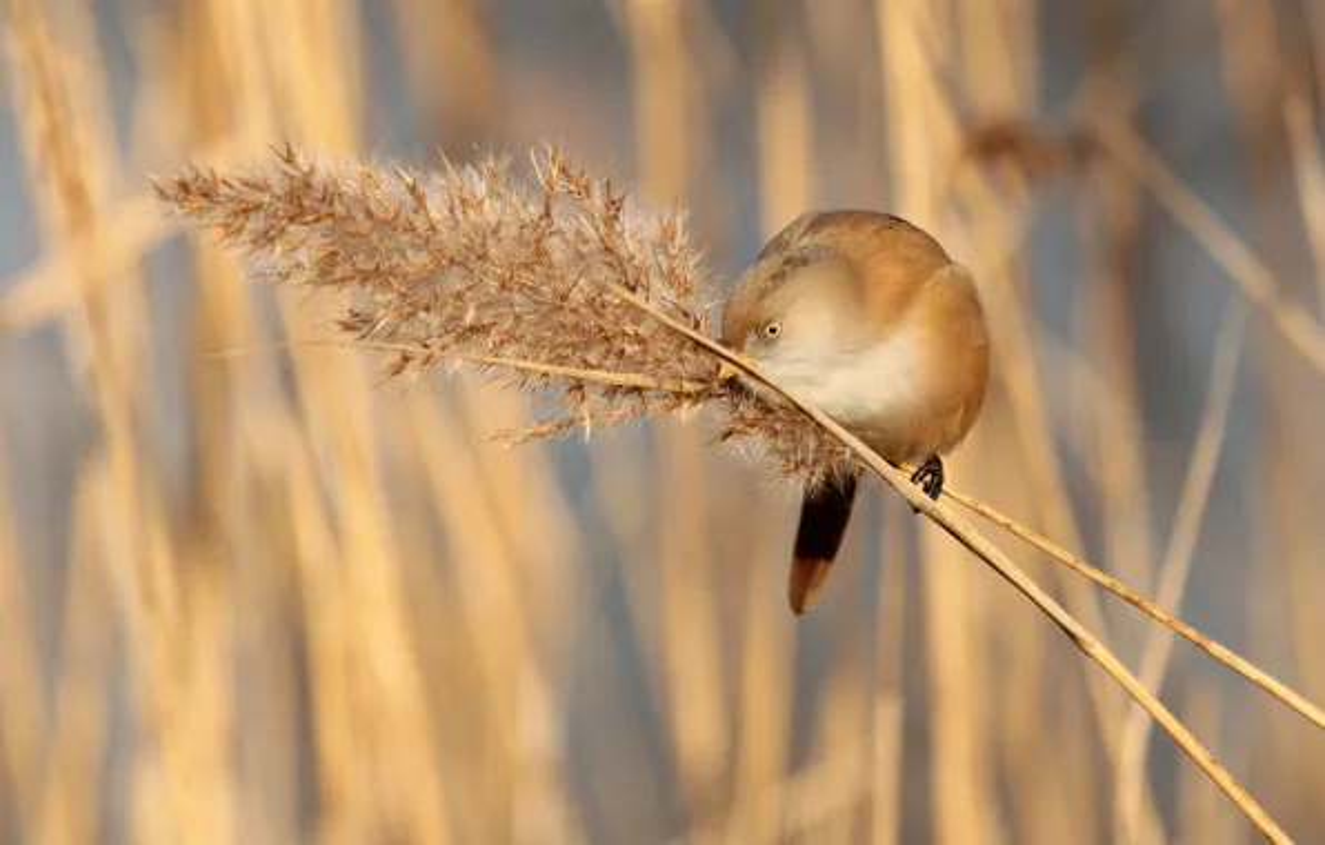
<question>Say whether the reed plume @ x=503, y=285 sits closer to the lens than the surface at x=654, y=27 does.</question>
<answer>yes</answer>
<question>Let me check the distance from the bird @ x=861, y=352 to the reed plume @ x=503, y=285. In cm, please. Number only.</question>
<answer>16.1</answer>
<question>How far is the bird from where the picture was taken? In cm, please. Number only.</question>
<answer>66.2</answer>
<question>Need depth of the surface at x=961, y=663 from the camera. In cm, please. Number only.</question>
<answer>77.2</answer>
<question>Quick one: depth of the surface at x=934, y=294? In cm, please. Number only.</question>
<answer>66.1</answer>
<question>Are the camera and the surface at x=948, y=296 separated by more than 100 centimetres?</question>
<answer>no</answer>
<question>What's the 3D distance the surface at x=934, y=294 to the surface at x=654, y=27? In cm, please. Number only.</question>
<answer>24.1</answer>
